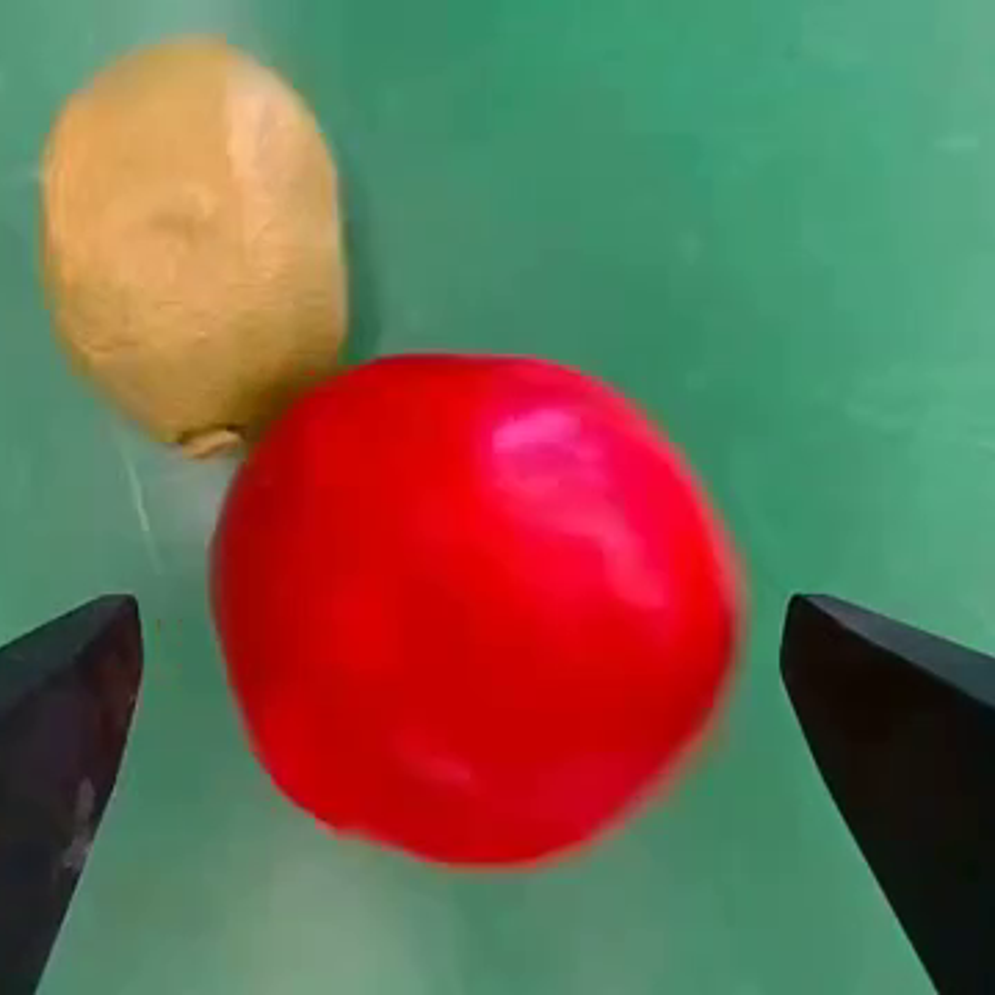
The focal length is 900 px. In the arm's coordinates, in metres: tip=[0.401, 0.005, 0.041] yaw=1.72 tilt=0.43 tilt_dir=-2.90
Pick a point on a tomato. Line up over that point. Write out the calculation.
Tomato: at (471, 609)
Where the gripper would land: (489, 650)
Gap right in the picture ~ -0.003 m
Gap up in the picture ~ 0.006 m
Picture right, in the arm's axes = (cos(yaw), sin(yaw)) = (cos(1.72), sin(1.72)) = (-0.149, 0.989)
Picture up, in the arm's axes = (-sin(yaw), cos(yaw)) = (-0.989, -0.149)
Move = gap right * picture right + gap up * picture up = -0.003 * (-0.149, 0.989) + 0.006 * (-0.989, -0.149) = (-0.005, -0.004) m
Goal = tip + move = (0.401, 0.005) + (-0.005, -0.004) = (0.396, 0.001) m
Length of the move = sqrt((-0.005)**2 + (-0.004)**2) = 0.006 m
Lined up to begin with (within 0.02 m)? 0.006 < 0.02, so yes
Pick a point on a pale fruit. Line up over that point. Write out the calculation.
Pale fruit: at (197, 241)
Where the gripper would land: (489, 650)
Gap right in the picture ~ -0.039 m
Gap up in the picture ~ 0.053 m
Picture right, in the arm's axes = (cos(yaw), sin(yaw)) = (cos(1.72), sin(1.72)) = (-0.149, 0.989)
Picture up, in the arm's axes = (-sin(yaw), cos(yaw)) = (-0.989, -0.149)
Move = gap right * picture right + gap up * picture up = -0.039 * (-0.149, 0.989) + 0.053 * (-0.989, -0.149) = (-0.047, -0.046) m
Goal = tip + move = (0.401, 0.005) + (-0.047, -0.046) = (0.354, -0.041) m
Length of the move = sqrt((-0.047)**2 + (-0.046)**2) = 0.066 m
Lined up to begin with (within 0.02 m)? 0.066 >= 0.02, so no
